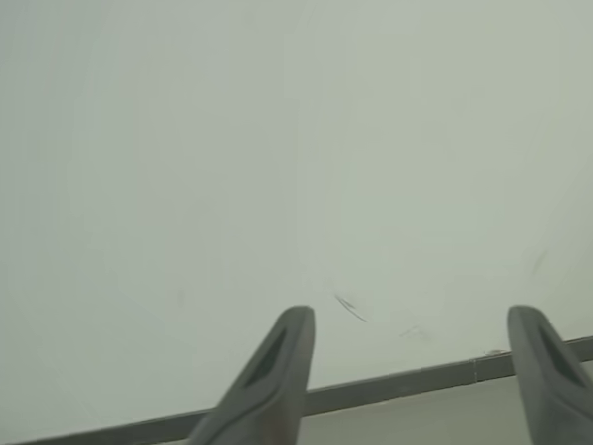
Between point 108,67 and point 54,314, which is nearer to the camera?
point 108,67

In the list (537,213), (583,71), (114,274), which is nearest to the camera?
(583,71)

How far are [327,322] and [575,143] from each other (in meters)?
0.378

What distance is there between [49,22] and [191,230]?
0.773 ft

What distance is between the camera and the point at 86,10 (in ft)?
1.649

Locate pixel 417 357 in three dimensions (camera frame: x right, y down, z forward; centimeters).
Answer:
(16.8, 19.2, 65.9)

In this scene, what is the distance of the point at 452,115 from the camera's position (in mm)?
503

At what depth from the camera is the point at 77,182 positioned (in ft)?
1.915

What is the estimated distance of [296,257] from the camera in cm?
60.2

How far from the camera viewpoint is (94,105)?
54.2cm

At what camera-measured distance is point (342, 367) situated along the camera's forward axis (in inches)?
26.58

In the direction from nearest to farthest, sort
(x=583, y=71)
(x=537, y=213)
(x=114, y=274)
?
(x=583, y=71) → (x=537, y=213) → (x=114, y=274)

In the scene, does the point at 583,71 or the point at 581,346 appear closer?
the point at 583,71

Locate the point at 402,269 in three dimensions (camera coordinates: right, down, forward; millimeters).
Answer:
(132, 60, 596)

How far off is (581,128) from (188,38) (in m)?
0.415

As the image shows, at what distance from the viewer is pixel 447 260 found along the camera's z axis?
0.585 metres

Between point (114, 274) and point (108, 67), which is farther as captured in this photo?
point (114, 274)

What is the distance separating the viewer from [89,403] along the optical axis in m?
0.737

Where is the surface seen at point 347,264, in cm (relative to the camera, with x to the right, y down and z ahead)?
(6.3, 5.3, 60.1)

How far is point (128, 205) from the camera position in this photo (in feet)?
1.935

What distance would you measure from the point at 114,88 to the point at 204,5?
12.3 centimetres

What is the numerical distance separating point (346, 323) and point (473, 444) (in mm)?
224

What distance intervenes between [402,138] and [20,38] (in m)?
0.371
